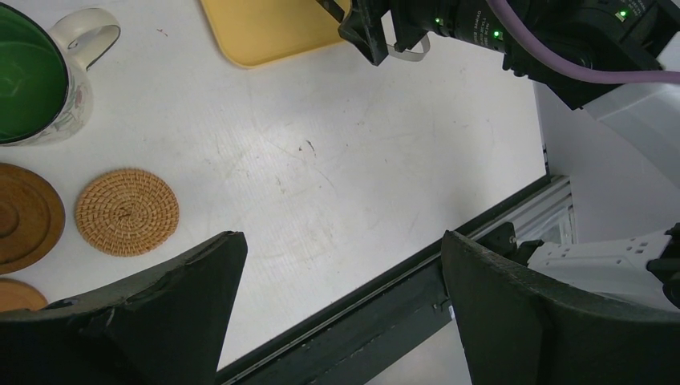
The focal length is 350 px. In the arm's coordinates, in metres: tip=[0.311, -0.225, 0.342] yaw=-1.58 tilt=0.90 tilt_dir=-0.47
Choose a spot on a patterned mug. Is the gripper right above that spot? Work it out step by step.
Patterned mug: at (46, 91)
Going straight down, the gripper lands at: (217, 189)
Offset right in the picture ≈ -0.159 m
Offset up in the picture ≈ 0.103 m
Picture right, in the arm's axes = (cos(yaw), sin(yaw)) = (cos(-1.58), sin(-1.58)) = (-0.009, -1.000)
Picture up, in the arm's axes = (-sin(yaw), cos(yaw)) = (1.000, -0.009)
Move = offset right · picture right + offset up · picture up = -0.159 · (-0.009, -1.000) + 0.103 · (1.000, -0.009) = (0.104, 0.158) m
Target = tip + move = (0.311, -0.225) + (0.104, 0.158) = (0.415, -0.067) m
Length of the move = √(0.104² + 0.158²) = 0.189 m
Lined up (within 0.02 m)? 0.189 ≥ 0.02, so no
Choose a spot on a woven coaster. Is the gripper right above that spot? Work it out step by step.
Woven coaster: at (126, 208)
Going straight down, the gripper lands at: (217, 189)
Offset right in the picture ≈ -0.098 m
Offset up in the picture ≈ -0.016 m
Picture right, in the arm's axes = (cos(yaw), sin(yaw)) = (cos(-1.58), sin(-1.58)) = (-0.009, -1.000)
Picture up, in the arm's axes = (-sin(yaw), cos(yaw)) = (1.000, -0.009)
Move = offset right · picture right + offset up · picture up = -0.098 · (-0.009, -1.000) + (-0.016) · (1.000, -0.009) = (-0.015, 0.098) m
Target = tip + move = (0.311, -0.225) + (-0.015, 0.098) = (0.296, -0.127) m
Length of the move = √((-0.015)² + 0.098²) = 0.099 m
Lined up (within 0.02 m)? 0.099 ≥ 0.02, so no
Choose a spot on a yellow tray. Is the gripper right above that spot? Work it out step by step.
Yellow tray: at (265, 30)
Going straight down, the gripper lands at: (217, 189)
Offset right in the picture ≈ 0.061 m
Offset up in the picture ≈ 0.199 m
Picture right, in the arm's axes = (cos(yaw), sin(yaw)) = (cos(-1.58), sin(-1.58)) = (-0.009, -1.000)
Picture up, in the arm's axes = (-sin(yaw), cos(yaw)) = (1.000, -0.009)
Move = offset right · picture right + offset up · picture up = 0.061 · (-0.009, -1.000) + 0.199 · (1.000, -0.009) = (0.198, -0.063) m
Target = tip + move = (0.311, -0.225) + (0.198, -0.063) = (0.509, -0.288) m
Length of the move = √(0.198² + (-0.063)²) = 0.208 m
Lined up (within 0.02 m)? 0.208 ≥ 0.02, so no
